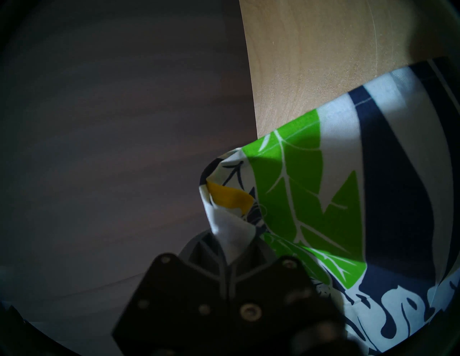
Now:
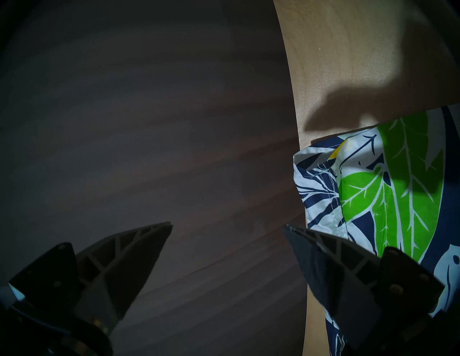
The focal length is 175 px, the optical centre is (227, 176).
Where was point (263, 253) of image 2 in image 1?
hidden
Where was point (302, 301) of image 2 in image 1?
hidden
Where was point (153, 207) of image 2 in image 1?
[139, 195]
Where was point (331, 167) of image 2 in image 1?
moved
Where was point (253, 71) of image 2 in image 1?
[246, 64]
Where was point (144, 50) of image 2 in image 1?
[136, 40]
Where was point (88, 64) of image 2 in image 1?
[81, 54]
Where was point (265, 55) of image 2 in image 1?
hidden
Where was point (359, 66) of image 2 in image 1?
[306, 59]
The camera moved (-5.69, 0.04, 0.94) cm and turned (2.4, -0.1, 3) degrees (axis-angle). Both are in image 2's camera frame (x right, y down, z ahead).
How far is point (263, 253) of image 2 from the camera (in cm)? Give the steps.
Same point in image 1: hidden, so can't triangulate
Depth ≈ 93.9 cm
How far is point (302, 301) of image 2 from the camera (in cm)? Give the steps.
Same point in image 1: hidden, so can't triangulate
Depth ≈ 118.0 cm
